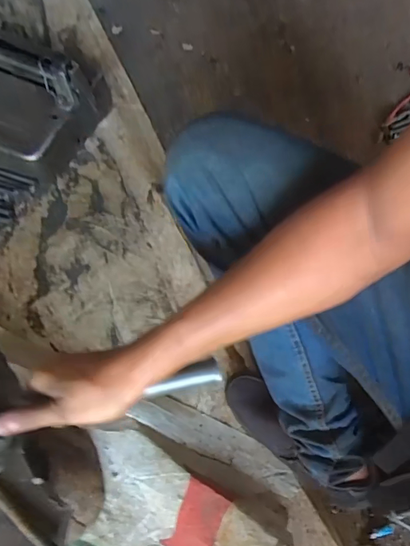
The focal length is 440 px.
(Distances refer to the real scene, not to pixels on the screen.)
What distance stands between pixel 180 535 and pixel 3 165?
74.5 cm

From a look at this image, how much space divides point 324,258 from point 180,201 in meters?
0.169

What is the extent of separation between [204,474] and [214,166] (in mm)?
416

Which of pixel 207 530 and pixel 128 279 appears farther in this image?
pixel 128 279

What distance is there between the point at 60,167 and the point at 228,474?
0.670 m

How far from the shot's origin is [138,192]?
2.999 ft

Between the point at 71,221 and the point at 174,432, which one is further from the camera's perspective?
the point at 71,221

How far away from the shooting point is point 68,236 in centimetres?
86.5

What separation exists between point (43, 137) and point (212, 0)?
22.20 inches

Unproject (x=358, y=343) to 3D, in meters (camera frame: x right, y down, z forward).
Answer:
(0.147, 0.069, 0.403)

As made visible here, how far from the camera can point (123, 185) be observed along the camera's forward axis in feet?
3.056

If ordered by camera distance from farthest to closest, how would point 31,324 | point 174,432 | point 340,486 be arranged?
1. point 31,324
2. point 174,432
3. point 340,486

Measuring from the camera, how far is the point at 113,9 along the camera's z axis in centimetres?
120.1

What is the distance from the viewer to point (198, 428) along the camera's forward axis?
0.656 meters

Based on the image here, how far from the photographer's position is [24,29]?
3.973ft

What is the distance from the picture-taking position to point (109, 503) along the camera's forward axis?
23.99 inches

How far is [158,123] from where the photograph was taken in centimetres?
101.2

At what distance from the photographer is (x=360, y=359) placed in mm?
399

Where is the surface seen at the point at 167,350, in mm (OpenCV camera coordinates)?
(-30, 68, 367)

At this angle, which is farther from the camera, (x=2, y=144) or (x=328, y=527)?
(x=2, y=144)

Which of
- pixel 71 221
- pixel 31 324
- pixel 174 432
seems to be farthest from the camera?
pixel 71 221

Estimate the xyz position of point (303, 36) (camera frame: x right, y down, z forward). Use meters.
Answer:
(0.232, -0.509, 1.107)

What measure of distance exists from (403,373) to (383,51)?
913mm
